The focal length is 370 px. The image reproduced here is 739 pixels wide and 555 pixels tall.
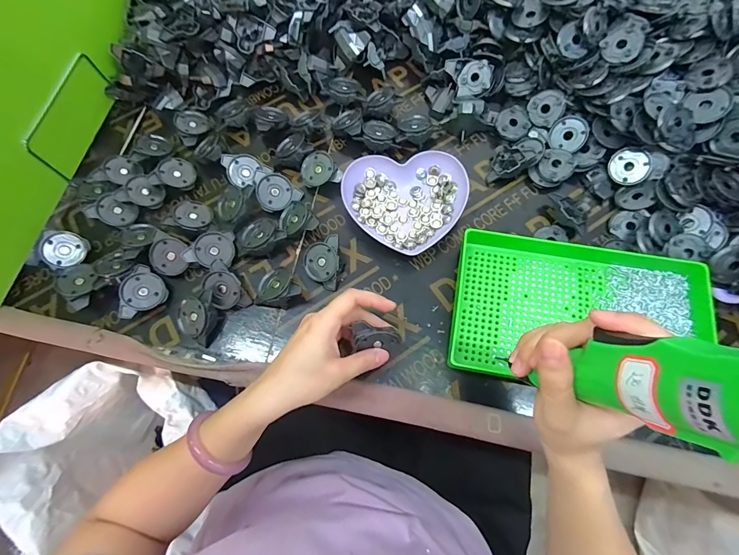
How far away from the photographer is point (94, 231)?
450 mm

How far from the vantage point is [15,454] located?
53.7 cm

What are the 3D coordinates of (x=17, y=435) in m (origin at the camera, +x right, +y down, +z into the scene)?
(-0.507, 0.228, 0.527)

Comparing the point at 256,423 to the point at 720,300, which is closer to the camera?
the point at 256,423

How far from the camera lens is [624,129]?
1.361ft

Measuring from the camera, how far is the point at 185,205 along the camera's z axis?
436 mm

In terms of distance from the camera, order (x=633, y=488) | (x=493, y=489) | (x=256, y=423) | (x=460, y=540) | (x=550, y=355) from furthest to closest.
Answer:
1. (x=633, y=488)
2. (x=493, y=489)
3. (x=460, y=540)
4. (x=256, y=423)
5. (x=550, y=355)

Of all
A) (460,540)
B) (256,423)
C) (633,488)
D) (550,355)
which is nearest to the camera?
(550,355)

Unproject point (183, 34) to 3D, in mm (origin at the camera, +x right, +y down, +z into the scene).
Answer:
(-234, -305, 460)

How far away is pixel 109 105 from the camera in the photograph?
49.7cm

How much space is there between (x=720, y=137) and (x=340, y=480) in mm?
574

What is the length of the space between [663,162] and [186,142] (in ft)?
1.908

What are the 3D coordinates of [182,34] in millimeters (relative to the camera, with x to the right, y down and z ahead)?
(-235, -305, 460)

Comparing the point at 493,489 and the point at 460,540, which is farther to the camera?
the point at 493,489

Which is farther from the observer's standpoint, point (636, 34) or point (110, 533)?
point (636, 34)

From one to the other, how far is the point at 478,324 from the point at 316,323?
176 mm

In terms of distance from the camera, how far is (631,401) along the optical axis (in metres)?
0.179

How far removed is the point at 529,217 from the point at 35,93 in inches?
22.11

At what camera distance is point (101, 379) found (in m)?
0.550

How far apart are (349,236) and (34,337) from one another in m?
0.360

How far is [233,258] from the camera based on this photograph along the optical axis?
16.79 inches

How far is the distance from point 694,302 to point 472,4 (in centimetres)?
44.1

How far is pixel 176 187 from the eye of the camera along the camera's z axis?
0.458m
